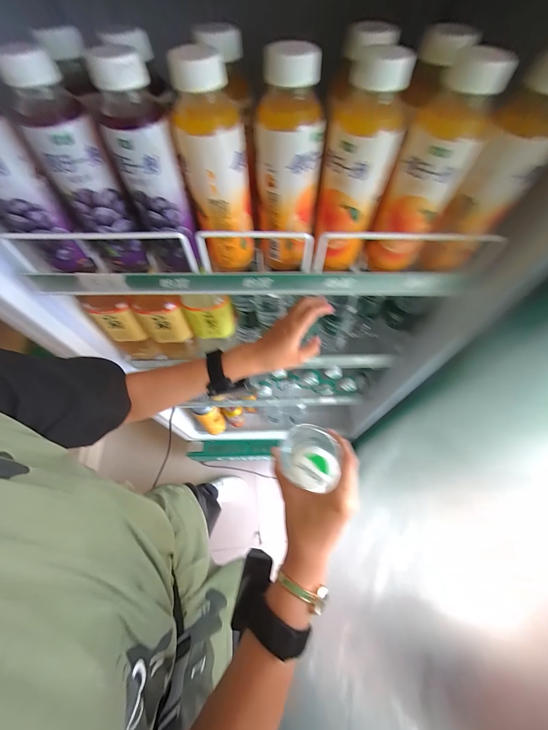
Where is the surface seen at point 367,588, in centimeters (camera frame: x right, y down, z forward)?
(23.6, 56.1, 65.1)

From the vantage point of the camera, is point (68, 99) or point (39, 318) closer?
point (68, 99)

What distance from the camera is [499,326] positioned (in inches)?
13.86

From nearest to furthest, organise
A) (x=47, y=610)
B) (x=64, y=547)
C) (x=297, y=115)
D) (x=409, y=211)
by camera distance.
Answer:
(x=47, y=610)
(x=64, y=547)
(x=297, y=115)
(x=409, y=211)

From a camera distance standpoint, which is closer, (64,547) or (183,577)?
(64,547)

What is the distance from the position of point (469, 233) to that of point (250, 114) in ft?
0.882

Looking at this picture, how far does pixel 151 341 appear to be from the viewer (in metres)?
0.538

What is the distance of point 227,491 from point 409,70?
4.209ft

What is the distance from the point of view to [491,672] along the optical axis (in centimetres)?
47.2

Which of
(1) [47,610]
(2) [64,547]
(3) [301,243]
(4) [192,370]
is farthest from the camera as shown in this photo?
(4) [192,370]

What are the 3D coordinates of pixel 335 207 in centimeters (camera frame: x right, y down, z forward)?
(6.6, -16.9, 27.9)

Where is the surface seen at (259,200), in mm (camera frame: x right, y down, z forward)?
(-16, -182, 288)

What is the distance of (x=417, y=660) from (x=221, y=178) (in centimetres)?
88.7

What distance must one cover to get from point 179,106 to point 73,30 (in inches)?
5.40

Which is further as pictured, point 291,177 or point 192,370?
point 192,370

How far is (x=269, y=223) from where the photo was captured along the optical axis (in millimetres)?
305

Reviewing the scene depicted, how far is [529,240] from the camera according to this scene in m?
0.290

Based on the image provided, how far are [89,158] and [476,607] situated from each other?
0.969m

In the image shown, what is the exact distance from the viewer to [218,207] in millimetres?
276

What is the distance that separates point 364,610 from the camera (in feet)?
2.023

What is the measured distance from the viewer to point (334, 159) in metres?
0.249

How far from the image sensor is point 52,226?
298 millimetres

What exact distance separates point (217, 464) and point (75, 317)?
3.240ft
